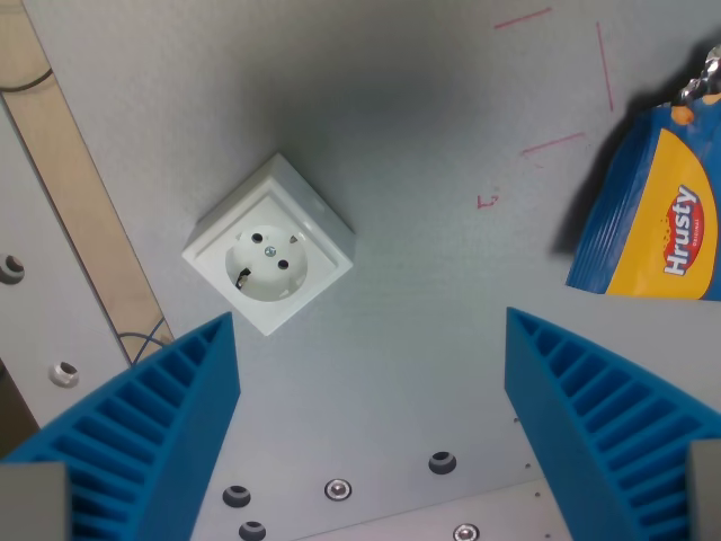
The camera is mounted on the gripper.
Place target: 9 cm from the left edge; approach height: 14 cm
Question: whether the white wall socket @ (268, 245) is farther from the viewer than the grey table @ (428, 293)
Write 1 for yes and 0 for no.
Answer: 0

Question: Checking: how far is the grey table @ (428, 293) from the wooden strip @ (79, 192)? Report lengths in centimeters.
Answer: 24.0 cm

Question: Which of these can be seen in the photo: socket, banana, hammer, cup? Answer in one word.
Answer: Socket

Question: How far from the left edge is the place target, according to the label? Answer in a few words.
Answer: 9 cm

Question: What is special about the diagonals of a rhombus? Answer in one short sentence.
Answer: They cross at right angles and bisect each other.

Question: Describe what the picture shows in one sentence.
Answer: A robot gripper's two ribbed fingers are seen above a grey surface holding a white power socket and a snack packet, with a wooden strip on the left.

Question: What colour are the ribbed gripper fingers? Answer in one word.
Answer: Blue

Question: Who is nearer to the camera, the point at (479, 515) or the point at (457, 87)?
Answer: the point at (457, 87)

